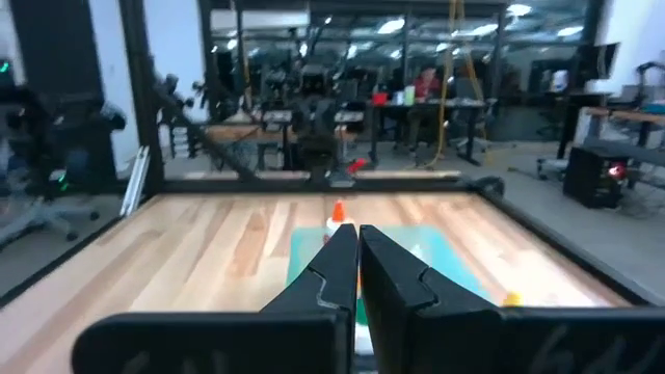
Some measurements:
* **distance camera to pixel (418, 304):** 0.2 feet
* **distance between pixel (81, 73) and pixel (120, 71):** 1.3 feet
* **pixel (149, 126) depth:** 2.3 feet
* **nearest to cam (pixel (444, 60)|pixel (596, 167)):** pixel (596, 167)
